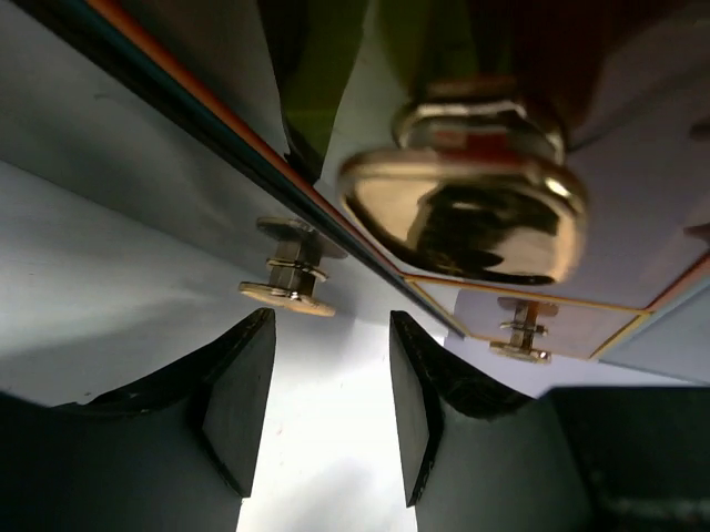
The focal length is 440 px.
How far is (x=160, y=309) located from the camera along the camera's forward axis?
163mm

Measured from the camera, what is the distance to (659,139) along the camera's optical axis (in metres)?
0.051

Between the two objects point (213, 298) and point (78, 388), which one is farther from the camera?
point (213, 298)

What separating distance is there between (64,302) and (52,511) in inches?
4.05

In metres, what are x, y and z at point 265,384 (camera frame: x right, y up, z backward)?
(-0.025, -0.035, -0.136)

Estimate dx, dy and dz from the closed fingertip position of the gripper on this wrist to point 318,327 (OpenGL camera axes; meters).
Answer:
(-0.012, -0.019, -0.126)

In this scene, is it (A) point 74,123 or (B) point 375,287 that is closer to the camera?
(A) point 74,123

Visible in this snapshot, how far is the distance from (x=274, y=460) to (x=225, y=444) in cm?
17.1

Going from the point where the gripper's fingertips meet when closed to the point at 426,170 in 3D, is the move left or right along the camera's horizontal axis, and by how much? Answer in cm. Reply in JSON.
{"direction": "right", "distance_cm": 1.8}

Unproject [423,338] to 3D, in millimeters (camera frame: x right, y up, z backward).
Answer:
(20, -18, -112)

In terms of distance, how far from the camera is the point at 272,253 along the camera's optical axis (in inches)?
6.03

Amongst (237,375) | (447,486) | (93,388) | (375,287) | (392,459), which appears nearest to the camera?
(447,486)

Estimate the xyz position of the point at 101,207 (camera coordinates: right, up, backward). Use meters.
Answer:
(-0.078, 0.020, -0.137)

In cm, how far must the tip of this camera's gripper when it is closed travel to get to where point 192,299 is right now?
6.4

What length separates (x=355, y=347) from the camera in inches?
13.02

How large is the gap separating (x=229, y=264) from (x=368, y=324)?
177mm

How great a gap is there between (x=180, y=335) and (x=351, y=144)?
0.437 ft

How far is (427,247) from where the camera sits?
0.334 feet

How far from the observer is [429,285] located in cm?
14.7

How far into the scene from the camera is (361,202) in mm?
86

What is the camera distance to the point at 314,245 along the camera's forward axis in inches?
5.07

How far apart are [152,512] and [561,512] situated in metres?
0.057

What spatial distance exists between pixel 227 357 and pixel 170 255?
0.081 metres

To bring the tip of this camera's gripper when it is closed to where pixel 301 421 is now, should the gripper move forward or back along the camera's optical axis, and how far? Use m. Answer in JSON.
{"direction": "forward", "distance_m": 0.121}

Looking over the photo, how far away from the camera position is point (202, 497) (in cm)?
7.9

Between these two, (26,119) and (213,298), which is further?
(213,298)

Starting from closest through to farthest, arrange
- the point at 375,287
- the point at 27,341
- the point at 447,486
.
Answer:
the point at 447,486 < the point at 27,341 < the point at 375,287
